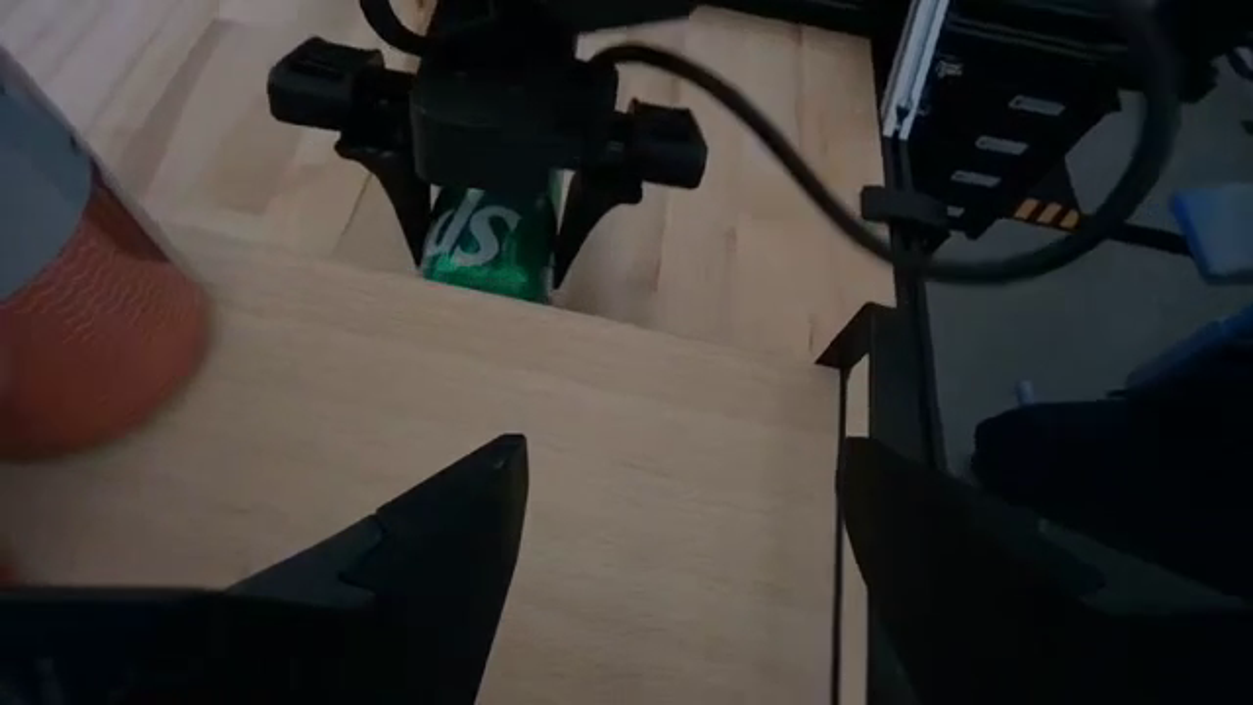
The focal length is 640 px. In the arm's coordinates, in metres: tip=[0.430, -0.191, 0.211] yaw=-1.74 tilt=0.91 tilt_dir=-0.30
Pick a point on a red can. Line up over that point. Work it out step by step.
Red can: at (81, 294)
Spot straight below the gripper: (632, 556)
Error right in the image ~ -0.119 m
Error up in the image ~ 0.036 m
Image right, in the arm's axes = (cos(yaw), sin(yaw)) = (cos(-1.74), sin(-1.74)) = (-0.168, -0.986)
Image up, in the arm's axes = (-sin(yaw), cos(yaw)) = (0.986, -0.168)
Move = error right * image right + error up * image up = -0.119 * (-0.168, -0.986) + 0.036 * (0.986, -0.168) = (0.055, 0.111) m
New position = tip + move = (0.430, -0.191) + (0.055, 0.111) = (0.485, -0.080) m
Distance to move = sqrt(0.055**2 + 0.111**2) = 0.124 m
Lined up before the move (within 0.02 m)? 0.124 >= 0.02, so no
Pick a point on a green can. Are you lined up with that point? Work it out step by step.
Green can: at (480, 235)
Spot straight below the gripper: (632, 556)
Error right in the image ~ -0.059 m
Error up in the image ~ 0.154 m
Image right, in the arm's axes = (cos(yaw), sin(yaw)) = (cos(-1.74), sin(-1.74)) = (-0.168, -0.986)
Image up, in the arm's axes = (-sin(yaw), cos(yaw)) = (0.986, -0.168)
Move = error right * image right + error up * image up = -0.059 * (-0.168, -0.986) + 0.154 * (0.986, -0.168) = (0.162, 0.032) m
New position = tip + move = (0.430, -0.191) + (0.162, 0.032) = (0.592, -0.159) m
Distance to move = sqrt(0.162**2 + 0.032**2) = 0.165 m
Lined up (within 0.02 m)? 0.165 >= 0.02, so no
